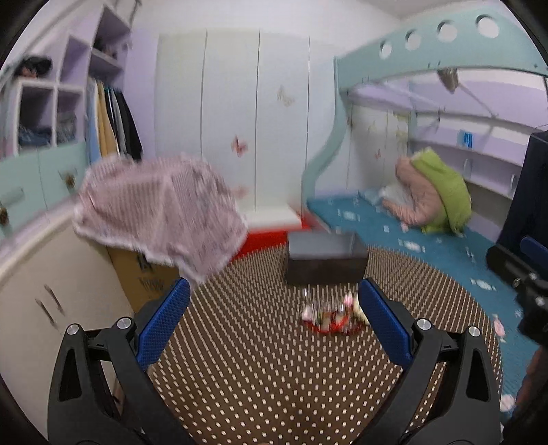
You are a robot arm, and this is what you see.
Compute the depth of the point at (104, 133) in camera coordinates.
29.6 inches.
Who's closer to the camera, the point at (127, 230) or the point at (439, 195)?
The point at (127, 230).
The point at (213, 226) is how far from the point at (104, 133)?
33.5 inches.
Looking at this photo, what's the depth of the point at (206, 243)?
44.7 inches.
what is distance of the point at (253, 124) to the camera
55.6 inches.
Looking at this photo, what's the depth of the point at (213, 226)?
48.1 inches.
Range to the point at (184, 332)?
10.1 inches.
